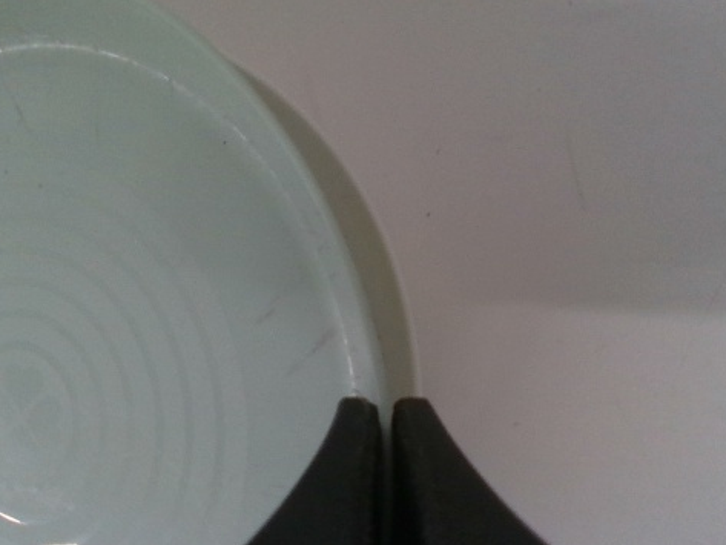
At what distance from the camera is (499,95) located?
0.18 m

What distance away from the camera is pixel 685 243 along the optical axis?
164mm

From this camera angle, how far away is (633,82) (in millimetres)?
172

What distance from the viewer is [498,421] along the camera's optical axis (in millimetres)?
167

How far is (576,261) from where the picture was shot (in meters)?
0.17

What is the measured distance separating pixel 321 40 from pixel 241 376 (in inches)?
3.63

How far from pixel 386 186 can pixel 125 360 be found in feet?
0.25

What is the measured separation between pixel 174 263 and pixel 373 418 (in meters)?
0.07

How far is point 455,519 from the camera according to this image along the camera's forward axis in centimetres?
8.0

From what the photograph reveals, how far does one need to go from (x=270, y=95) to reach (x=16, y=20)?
6.6cm

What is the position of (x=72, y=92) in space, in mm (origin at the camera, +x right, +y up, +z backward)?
(-71, 44, -168)

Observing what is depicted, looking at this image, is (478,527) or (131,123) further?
(131,123)

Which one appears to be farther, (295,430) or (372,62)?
(372,62)

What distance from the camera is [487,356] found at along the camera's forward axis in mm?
169

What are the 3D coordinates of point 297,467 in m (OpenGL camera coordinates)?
(-0.015, -0.043, -0.153)

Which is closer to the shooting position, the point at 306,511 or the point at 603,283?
the point at 306,511

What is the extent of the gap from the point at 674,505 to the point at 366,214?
0.313 ft

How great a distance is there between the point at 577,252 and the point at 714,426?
0.157 feet

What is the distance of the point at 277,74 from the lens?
18.5 cm

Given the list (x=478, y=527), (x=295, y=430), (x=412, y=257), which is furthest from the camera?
(x=412, y=257)

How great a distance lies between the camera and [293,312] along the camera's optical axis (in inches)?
6.13

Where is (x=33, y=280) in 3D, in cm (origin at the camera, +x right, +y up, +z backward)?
(-8.1, -0.2, -16.8)

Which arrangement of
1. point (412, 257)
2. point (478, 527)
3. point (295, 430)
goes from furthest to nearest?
1. point (412, 257)
2. point (295, 430)
3. point (478, 527)
